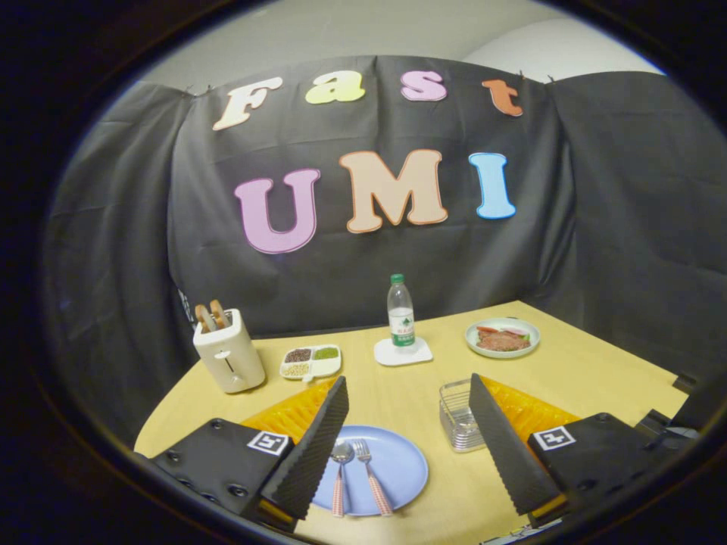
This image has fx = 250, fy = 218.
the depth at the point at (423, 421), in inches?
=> 13.2 inches.
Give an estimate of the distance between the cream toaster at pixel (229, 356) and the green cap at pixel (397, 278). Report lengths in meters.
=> 0.437 meters.
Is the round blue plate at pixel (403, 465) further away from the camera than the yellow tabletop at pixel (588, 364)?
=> No.
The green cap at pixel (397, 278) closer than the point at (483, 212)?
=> Yes.
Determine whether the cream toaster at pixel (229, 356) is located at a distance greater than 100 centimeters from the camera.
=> No.
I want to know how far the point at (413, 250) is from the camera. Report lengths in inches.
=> 31.6 inches.
